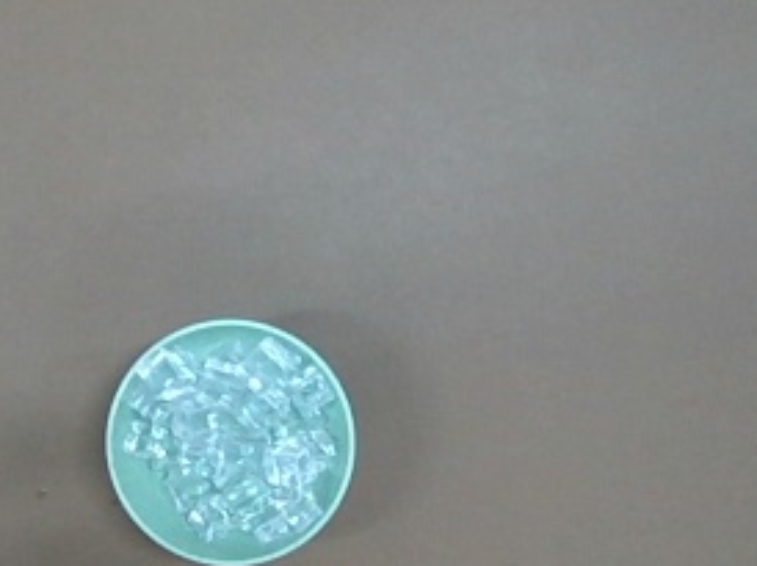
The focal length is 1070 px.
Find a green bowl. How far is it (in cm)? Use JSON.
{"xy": [142, 492], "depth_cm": 59.1}
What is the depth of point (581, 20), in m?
0.618
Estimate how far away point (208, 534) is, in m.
0.596
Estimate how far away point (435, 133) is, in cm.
62.1
